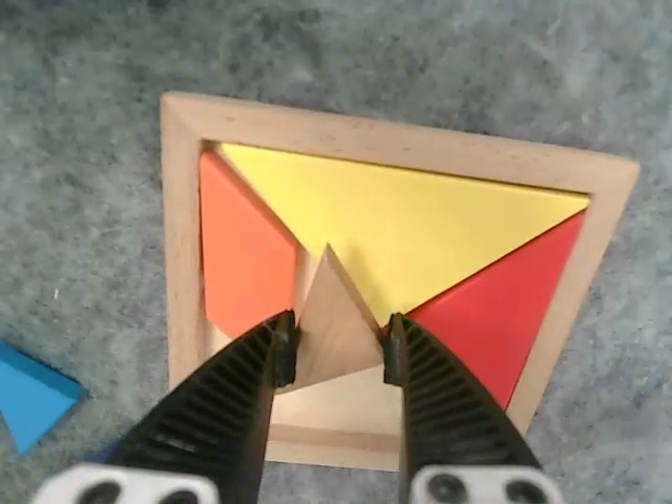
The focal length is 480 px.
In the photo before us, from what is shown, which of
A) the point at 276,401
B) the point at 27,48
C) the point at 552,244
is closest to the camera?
the point at 27,48

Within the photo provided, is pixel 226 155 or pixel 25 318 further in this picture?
pixel 25 318

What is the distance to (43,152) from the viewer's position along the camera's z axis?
128 millimetres

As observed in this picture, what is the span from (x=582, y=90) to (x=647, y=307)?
0.271ft

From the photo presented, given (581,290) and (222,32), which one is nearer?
(222,32)

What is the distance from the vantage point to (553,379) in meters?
0.177

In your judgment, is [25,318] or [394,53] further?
[25,318]

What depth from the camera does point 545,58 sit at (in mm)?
130

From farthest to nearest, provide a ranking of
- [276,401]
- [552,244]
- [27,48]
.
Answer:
[276,401], [552,244], [27,48]

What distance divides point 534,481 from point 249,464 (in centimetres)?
4.8

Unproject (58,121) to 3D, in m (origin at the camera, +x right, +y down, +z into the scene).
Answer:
(-0.071, -0.033, 0.125)

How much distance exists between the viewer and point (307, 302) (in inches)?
4.91

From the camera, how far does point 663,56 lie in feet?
0.424

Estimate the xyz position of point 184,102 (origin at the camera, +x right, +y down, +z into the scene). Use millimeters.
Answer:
(-36, -36, 118)

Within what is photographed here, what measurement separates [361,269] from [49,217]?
9.1 centimetres

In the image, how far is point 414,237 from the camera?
5.37 inches

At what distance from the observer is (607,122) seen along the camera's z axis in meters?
0.136

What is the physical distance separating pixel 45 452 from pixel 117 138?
0.414ft

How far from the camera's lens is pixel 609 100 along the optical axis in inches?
5.25

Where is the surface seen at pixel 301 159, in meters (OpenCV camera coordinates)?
(-0.008, -0.023, 0.126)

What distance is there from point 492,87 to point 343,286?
0.068 m

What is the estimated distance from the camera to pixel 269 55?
12.3 cm
